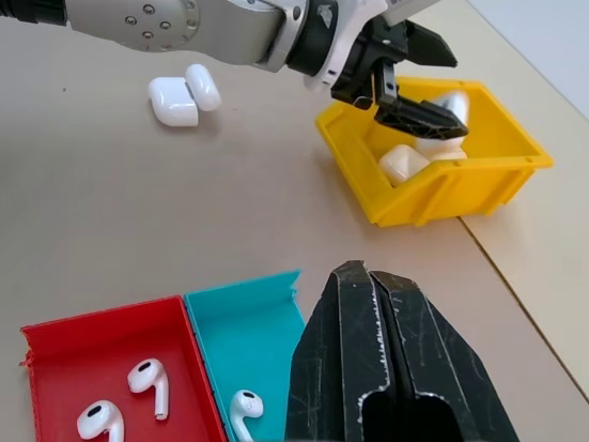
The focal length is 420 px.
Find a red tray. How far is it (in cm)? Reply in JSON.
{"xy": [81, 357], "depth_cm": 22.1}
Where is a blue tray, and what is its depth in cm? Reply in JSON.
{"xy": [248, 323], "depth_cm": 26.4}
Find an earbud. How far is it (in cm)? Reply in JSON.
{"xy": [101, 417], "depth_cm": 19.7}
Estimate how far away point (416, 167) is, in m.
0.388
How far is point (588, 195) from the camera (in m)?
0.508
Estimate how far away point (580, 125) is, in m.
0.639
